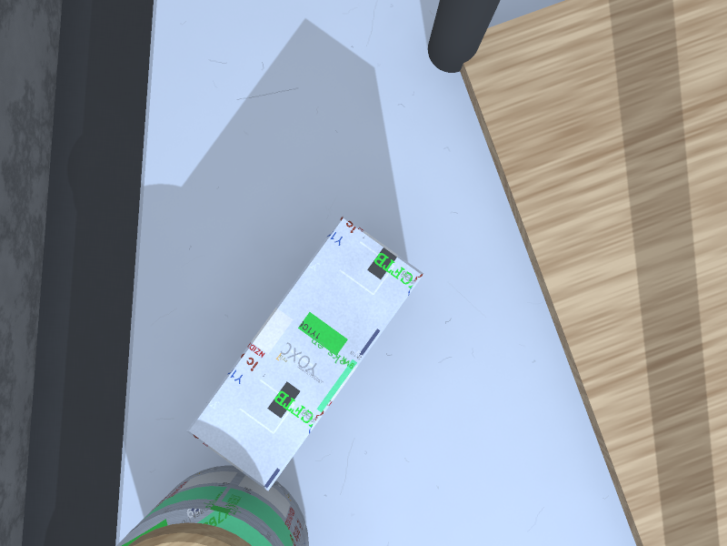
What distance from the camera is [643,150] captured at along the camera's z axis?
12.67 inches

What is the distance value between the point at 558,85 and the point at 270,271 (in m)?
0.139

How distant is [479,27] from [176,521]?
0.194m

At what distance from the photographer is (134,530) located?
253mm

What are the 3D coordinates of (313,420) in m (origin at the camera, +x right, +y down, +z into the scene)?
(-0.016, 0.048, 0.261)

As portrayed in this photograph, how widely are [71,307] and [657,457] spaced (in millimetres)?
787

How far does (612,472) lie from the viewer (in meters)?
0.324

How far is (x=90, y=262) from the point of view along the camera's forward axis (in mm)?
954

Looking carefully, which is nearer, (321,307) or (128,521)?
(321,307)

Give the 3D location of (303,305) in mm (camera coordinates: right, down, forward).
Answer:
(-20, 11, 262)

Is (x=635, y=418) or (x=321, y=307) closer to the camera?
(x=321, y=307)

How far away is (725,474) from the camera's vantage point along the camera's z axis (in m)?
0.317

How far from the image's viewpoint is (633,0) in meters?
0.324

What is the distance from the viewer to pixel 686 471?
12.48 inches

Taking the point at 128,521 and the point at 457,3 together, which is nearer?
the point at 457,3

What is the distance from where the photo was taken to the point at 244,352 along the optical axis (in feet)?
0.860

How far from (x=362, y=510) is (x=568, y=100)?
0.186 meters

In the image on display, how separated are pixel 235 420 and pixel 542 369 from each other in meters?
0.134

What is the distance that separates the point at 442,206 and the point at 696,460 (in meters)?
0.143

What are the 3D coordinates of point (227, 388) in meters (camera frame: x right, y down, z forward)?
(-0.044, 0.038, 0.261)

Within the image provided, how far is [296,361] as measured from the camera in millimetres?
262
